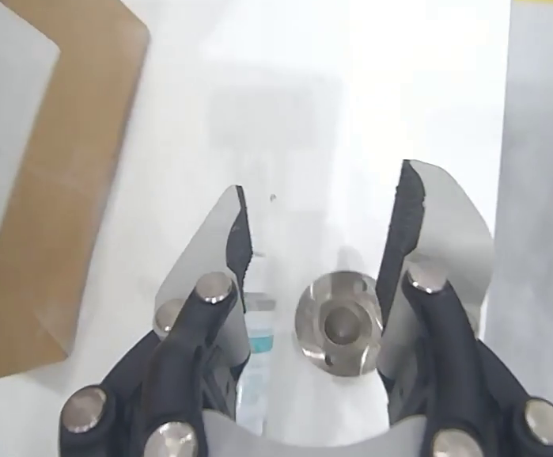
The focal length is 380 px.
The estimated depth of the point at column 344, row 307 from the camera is 7.8 inches.
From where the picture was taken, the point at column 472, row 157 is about 8.0 inches away.
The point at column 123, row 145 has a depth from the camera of 10.9 inches.
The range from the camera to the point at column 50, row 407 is 10.6 inches.
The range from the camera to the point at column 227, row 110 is 10.0 inches.
